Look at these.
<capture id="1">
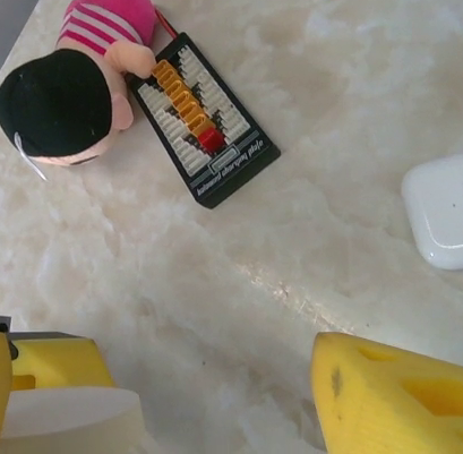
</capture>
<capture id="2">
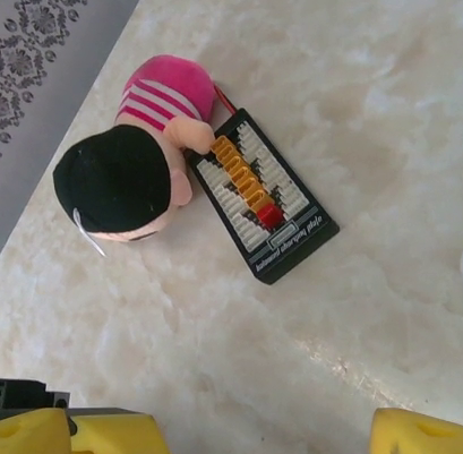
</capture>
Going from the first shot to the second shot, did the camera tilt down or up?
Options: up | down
up
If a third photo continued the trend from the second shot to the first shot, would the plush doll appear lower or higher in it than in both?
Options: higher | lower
higher
